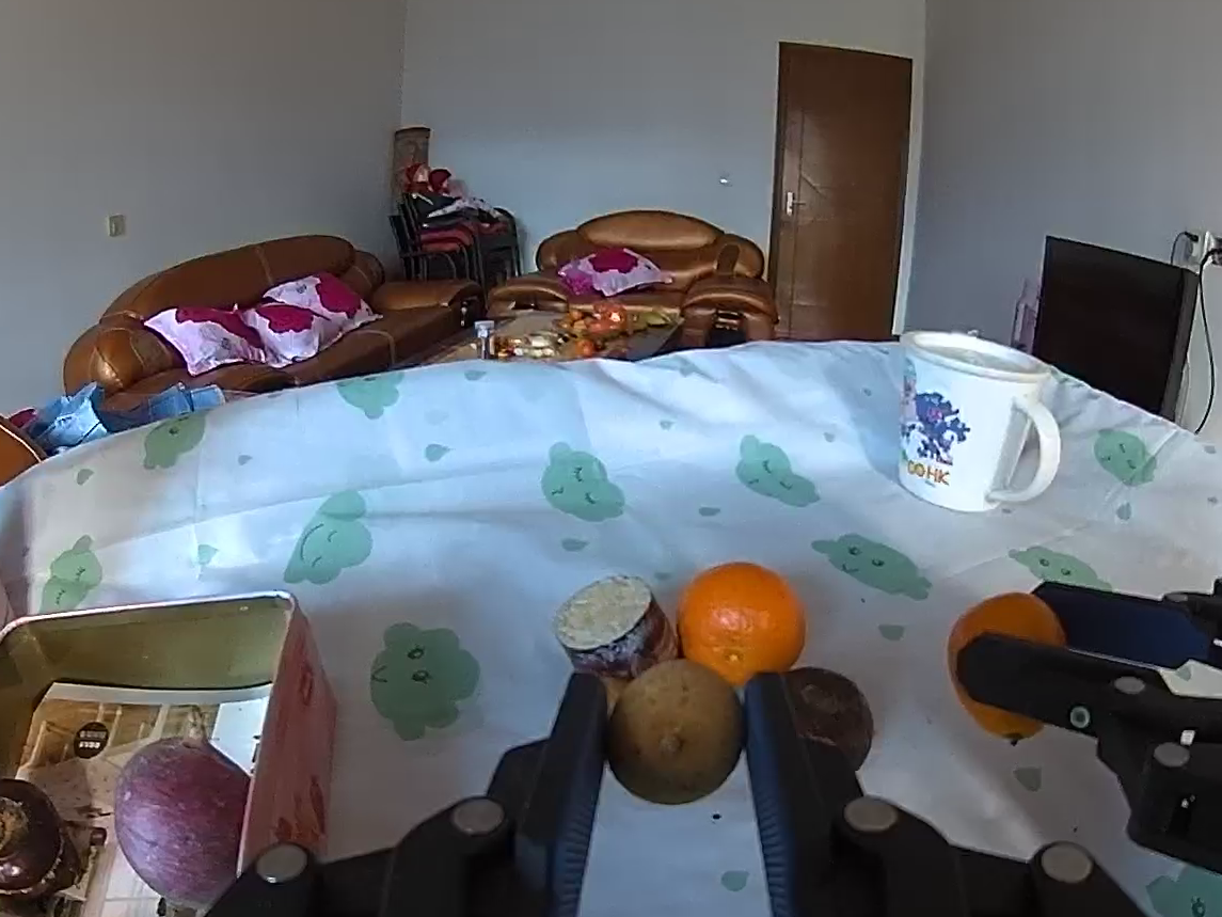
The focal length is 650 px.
Question: What's the distance from my viewpoint to the purple fruit at (179, 792)?
1: 41.9 centimeters
2: 79.3 centimeters
3: 11.7 centimeters
4: 22.2 centimeters
Answer: 3

Question: what depth is the brownish-yellow round fruit at (678, 729) at
1: 10.8 centimeters
2: 6.1 centimeters
3: 3.5 centimeters
Answer: 1

Question: narrower than 5 centimeters, the brownish-yellow round fruit at (678, 729)?
1: Yes
2: No
Answer: 1

Question: Please estimate how far the purple fruit at (179, 792) lies from the brownish-yellow round fruit at (678, 729).
1: 25.0 centimeters
2: 12.7 centimeters
Answer: 2

